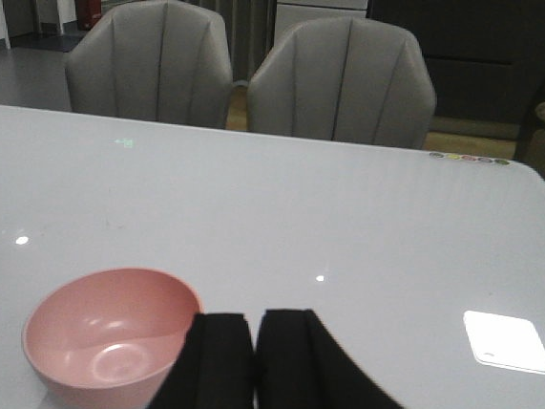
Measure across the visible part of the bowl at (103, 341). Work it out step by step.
Physical size ~ 12.9 cm
Edges: (65, 401), (142, 269)
Size in the image = sqrt((142 - 65)**2 + (401 - 269)**2) = 153 px
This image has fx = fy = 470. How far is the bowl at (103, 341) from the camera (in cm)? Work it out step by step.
Depth = focal length * physical size / size in the image = 470 * 12.9 / 153 = 39.6 cm
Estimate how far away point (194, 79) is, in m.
1.298
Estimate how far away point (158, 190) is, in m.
0.681
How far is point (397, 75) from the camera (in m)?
1.159
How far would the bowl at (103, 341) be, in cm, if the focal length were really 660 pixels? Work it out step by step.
Depth = focal length * physical size / size in the image = 660 * 12.9 / 153 = 55.6 cm
